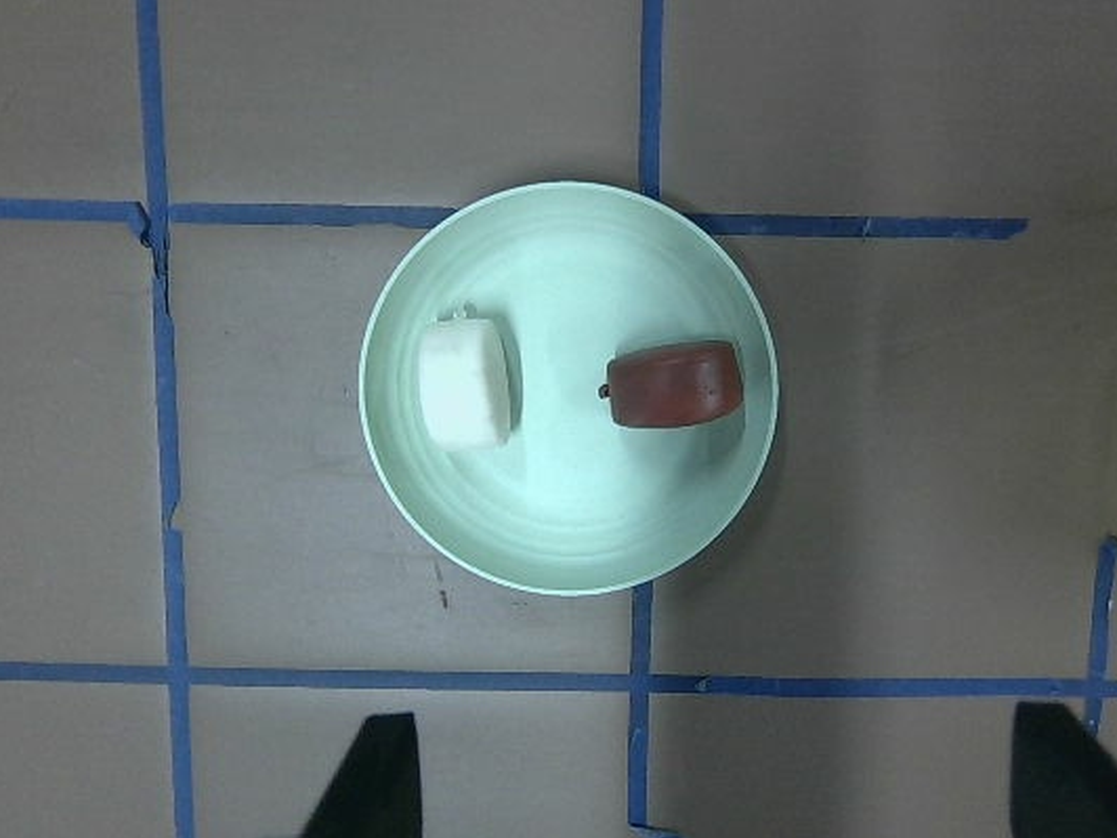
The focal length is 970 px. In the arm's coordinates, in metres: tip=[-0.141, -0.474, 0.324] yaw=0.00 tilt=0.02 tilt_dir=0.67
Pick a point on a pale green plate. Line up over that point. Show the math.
Pale green plate: at (588, 274)
Spot straight below the gripper: (651, 438)
Gap right in the picture ≈ -0.029 m
Gap up in the picture ≈ 0.083 m
Picture right, in the arm's axes = (cos(yaw), sin(yaw)) = (cos(0.00), sin(0.00)) = (1.000, 0.000)
Picture up, in the arm's axes = (-sin(yaw), cos(yaw)) = (0.000, 1.000)
Move = gap right * picture right + gap up * picture up = -0.029 * (1.000, 0.000) + 0.083 * (0.000, 1.000) = (-0.029, 0.083) m
Target = tip + move = (-0.141, -0.474) + (-0.029, 0.083) = (-0.170, -0.391) m
Length of the move = sqrt((-0.029)^2 + 0.083^2) = 0.088 m
Lined up to begin with (within 0.02 m)? 0.088 >= 0.02, so no
